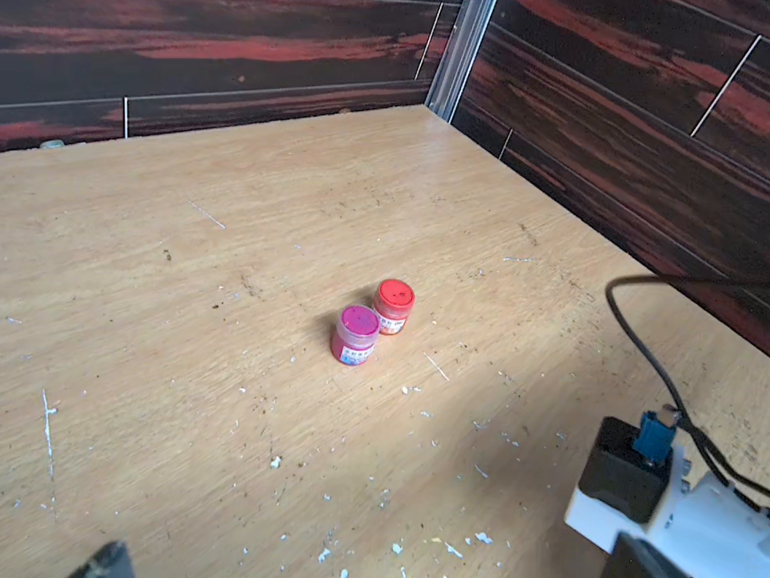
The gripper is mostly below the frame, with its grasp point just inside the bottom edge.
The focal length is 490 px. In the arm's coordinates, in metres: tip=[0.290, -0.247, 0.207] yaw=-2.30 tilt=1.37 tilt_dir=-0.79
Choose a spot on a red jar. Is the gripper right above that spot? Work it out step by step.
Red jar: at (394, 306)
Going straight down, the gripper lands: below the picture
Gap right in the picture ≈ 0.068 m
Gap up in the picture ≈ 0.260 m
Picture right, in the arm's axes = (cos(yaw), sin(yaw)) = (cos(-2.30), sin(-2.30)) = (-0.666, -0.746)
Picture up, in the arm's axes = (-sin(yaw), cos(yaw)) = (0.746, -0.666)
Move = gap right · picture right + gap up · picture up = 0.068 · (-0.666, -0.746) + 0.260 · (0.746, -0.666) = (0.149, -0.224) m
Goal = tip + move = (0.290, -0.247) + (0.149, -0.224) = (0.439, -0.471) m
Length of the move = √(0.149² + (-0.224)²) = 0.269 m
Lined up (within 0.02 m)? 0.269 ≥ 0.02, so no
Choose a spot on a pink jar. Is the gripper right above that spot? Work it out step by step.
Pink jar: at (355, 334)
Going straight down, the gripper lands: below the picture
Gap right in the picture ≈ 0.035 m
Gap up in the picture ≈ 0.220 m
Picture right, in the arm's axes = (cos(yaw), sin(yaw)) = (cos(-2.30), sin(-2.30)) = (-0.666, -0.746)
Picture up, in the arm's axes = (-sin(yaw), cos(yaw)) = (0.746, -0.666)
Move = gap right · picture right + gap up · picture up = 0.035 · (-0.666, -0.746) + 0.220 · (0.746, -0.666) = (0.141, -0.173) m
Goal = tip + move = (0.290, -0.247) + (0.141, -0.173) = (0.431, -0.420) m
Length of the move = √(0.141² + (-0.173)²) = 0.223 m
Lined up (within 0.02 m)? 0.223 ≥ 0.02, so no
